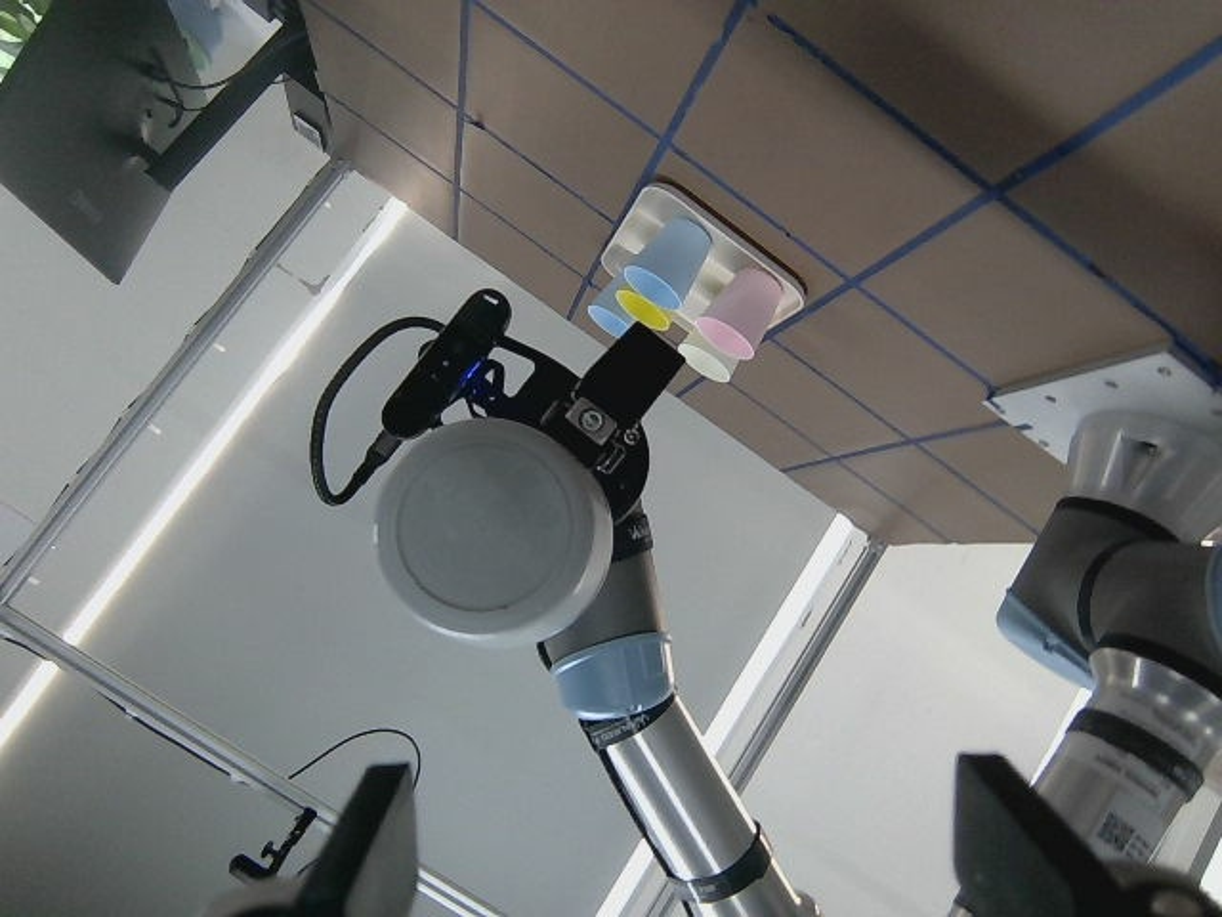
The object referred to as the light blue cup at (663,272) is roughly 9.8 cm long.
